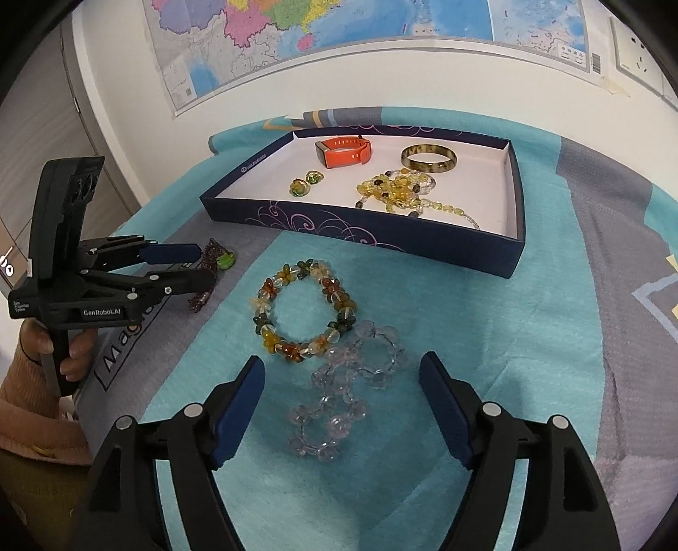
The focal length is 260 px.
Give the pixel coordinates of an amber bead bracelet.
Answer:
(303,312)

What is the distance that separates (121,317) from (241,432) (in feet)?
0.341

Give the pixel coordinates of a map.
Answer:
(339,33)

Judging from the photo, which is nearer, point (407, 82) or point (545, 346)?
point (545, 346)

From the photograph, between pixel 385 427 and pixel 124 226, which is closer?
pixel 385 427

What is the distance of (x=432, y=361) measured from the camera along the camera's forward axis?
101mm

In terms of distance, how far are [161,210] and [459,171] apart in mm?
438

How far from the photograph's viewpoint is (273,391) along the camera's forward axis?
4.96 inches

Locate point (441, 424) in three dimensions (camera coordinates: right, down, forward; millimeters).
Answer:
(38, 49, 83)

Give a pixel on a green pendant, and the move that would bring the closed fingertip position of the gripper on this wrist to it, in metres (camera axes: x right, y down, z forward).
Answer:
(224, 260), offset (-0.097, -0.063, 0.067)

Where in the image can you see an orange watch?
[345,151]

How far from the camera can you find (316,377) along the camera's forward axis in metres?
0.127

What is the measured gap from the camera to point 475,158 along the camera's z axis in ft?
0.774

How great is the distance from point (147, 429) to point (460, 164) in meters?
0.317

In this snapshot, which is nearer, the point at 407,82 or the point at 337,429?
the point at 337,429

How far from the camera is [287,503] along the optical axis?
0.087 m

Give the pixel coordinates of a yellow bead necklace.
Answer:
(394, 188)

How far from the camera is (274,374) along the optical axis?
0.133m

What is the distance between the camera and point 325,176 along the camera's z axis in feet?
0.854

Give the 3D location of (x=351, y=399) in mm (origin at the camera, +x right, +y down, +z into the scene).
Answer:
(5, 51, 116)

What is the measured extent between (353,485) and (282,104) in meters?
0.529

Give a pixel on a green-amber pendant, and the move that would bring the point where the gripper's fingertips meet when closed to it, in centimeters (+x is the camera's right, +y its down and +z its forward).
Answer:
[298,186], offset (-4.3, -14.1, 11.0)

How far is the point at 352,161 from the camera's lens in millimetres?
261
